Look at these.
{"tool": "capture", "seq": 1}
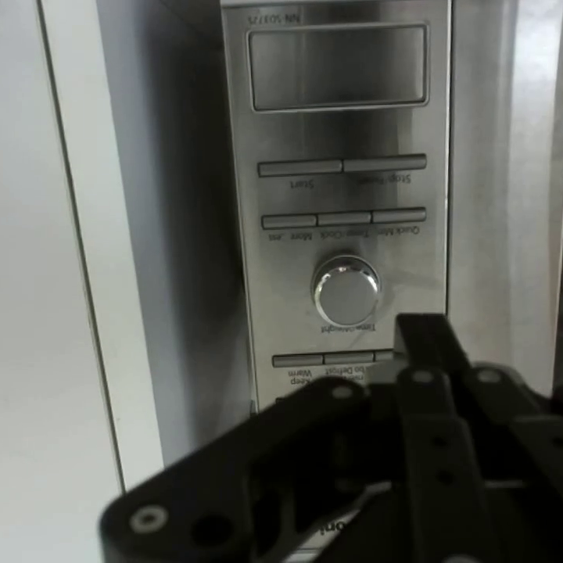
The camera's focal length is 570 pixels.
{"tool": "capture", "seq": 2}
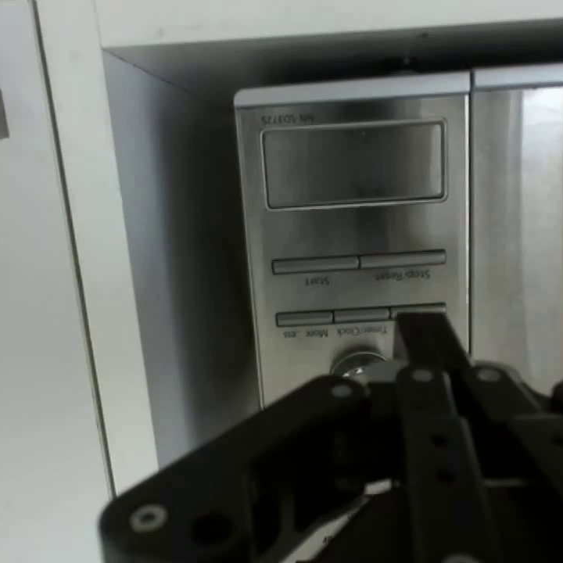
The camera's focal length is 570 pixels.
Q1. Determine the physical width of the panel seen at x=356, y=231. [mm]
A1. 85 mm

